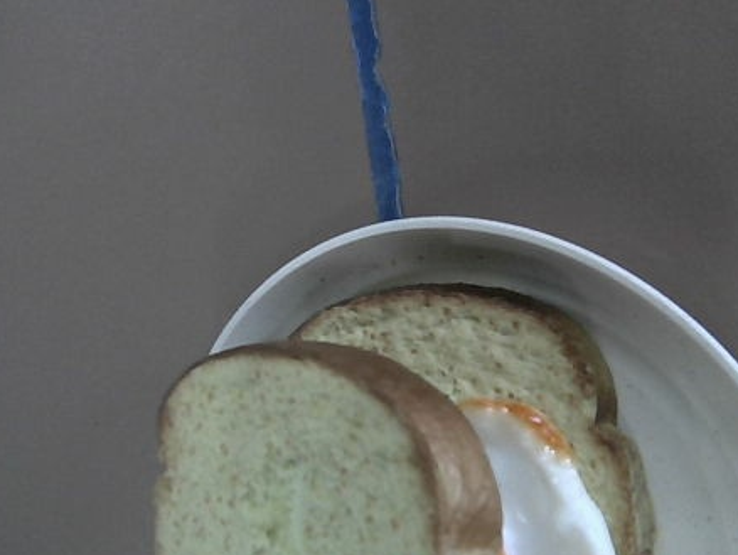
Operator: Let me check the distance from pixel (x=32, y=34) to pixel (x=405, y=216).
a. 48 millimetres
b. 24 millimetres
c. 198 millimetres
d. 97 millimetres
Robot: c.
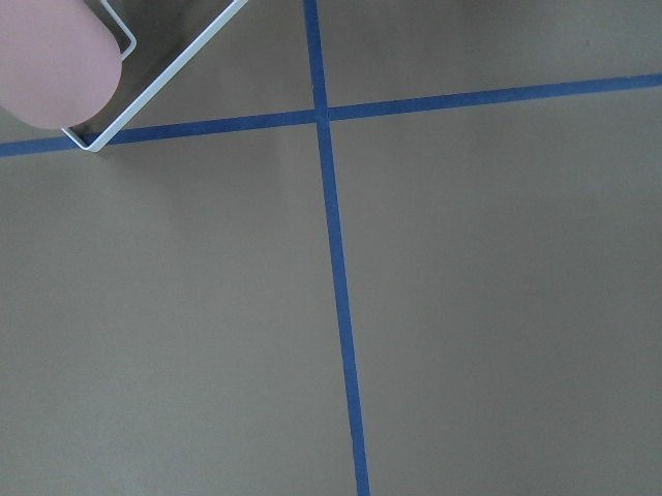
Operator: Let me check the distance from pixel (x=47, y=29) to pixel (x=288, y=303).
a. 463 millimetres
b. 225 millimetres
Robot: b.
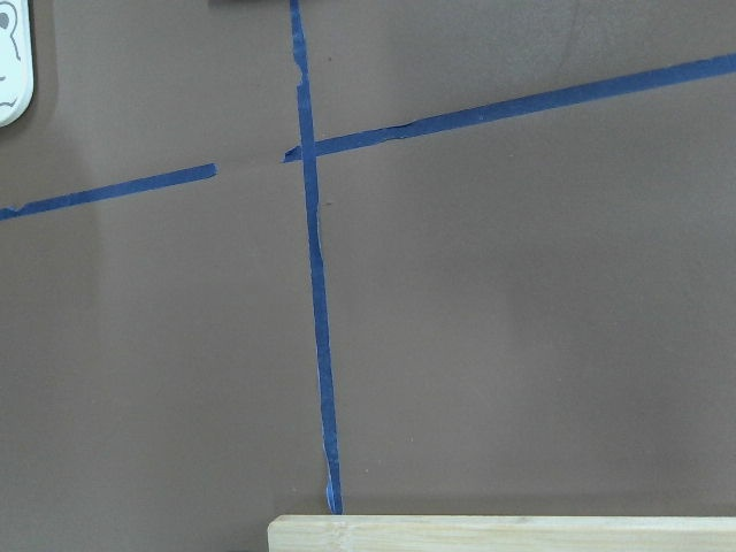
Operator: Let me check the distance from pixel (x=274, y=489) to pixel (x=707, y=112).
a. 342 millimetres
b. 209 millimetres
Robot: a.
